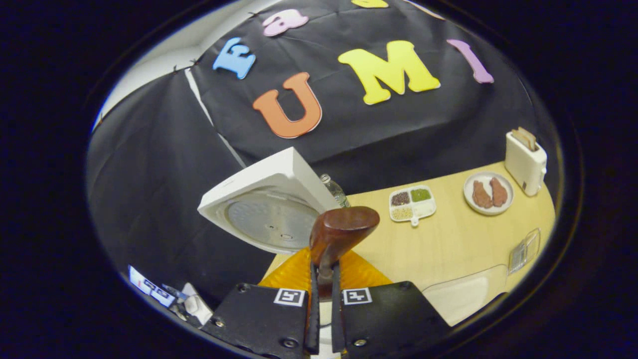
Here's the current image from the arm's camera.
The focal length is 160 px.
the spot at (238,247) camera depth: 97.4 cm
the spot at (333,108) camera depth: 59.3 cm
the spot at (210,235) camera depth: 84.3 cm
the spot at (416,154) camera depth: 59.2 cm
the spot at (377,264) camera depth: 36.8 cm
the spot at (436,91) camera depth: 40.7 cm
